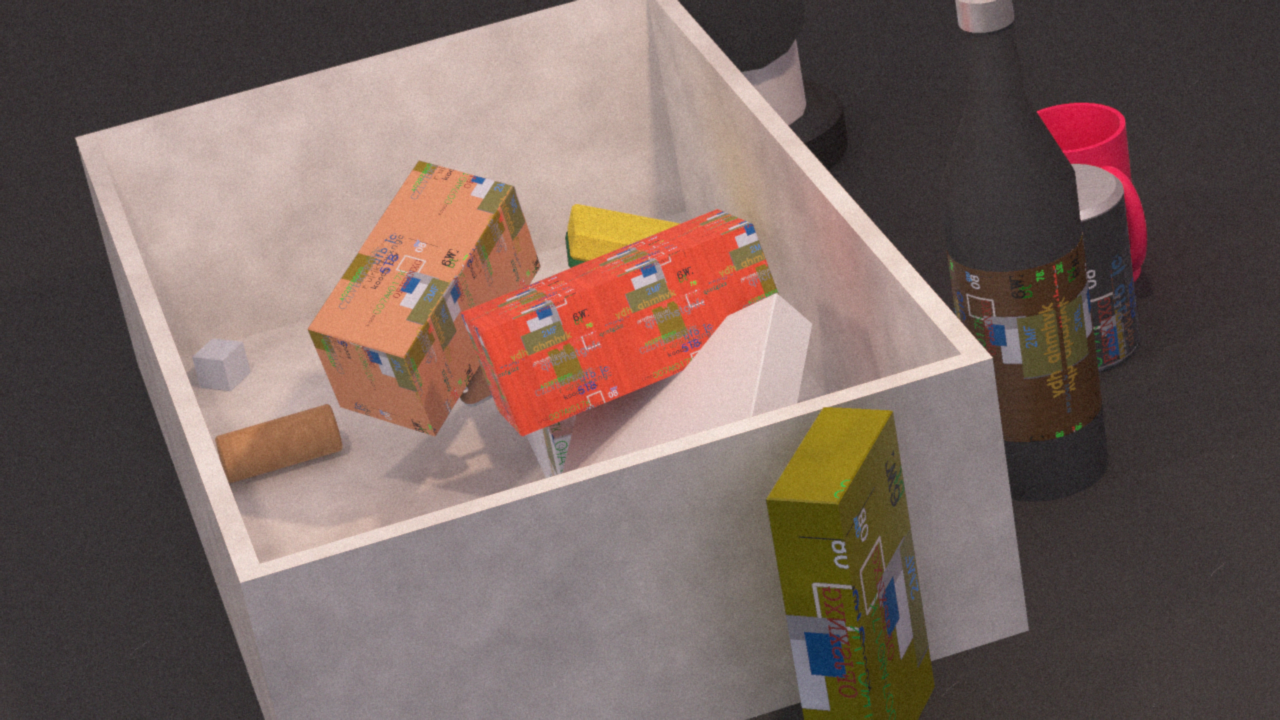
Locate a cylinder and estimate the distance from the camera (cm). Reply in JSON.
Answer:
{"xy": [279, 443], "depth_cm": 205.7}

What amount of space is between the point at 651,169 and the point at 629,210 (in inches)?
1.28

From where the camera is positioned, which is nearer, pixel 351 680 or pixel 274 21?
pixel 351 680

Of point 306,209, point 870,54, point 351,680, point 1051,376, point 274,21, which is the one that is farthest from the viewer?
point 274,21

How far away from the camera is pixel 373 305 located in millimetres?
1937

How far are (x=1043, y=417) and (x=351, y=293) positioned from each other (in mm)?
409

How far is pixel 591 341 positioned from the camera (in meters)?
1.827

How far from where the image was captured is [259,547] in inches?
78.60

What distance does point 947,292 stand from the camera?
2.136 meters

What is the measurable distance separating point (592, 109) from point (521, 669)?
0.625 metres

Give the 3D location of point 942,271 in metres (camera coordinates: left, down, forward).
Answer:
(-0.196, -0.057, 2.162)

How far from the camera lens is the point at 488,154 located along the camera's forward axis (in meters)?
2.233

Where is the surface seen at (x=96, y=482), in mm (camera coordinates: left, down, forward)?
(344, 77, 2106)

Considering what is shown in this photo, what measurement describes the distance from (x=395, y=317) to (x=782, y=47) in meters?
0.449

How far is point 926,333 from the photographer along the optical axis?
177.4 cm

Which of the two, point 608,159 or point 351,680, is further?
point 608,159

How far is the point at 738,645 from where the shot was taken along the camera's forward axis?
174.2cm

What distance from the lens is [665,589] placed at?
171.4 cm
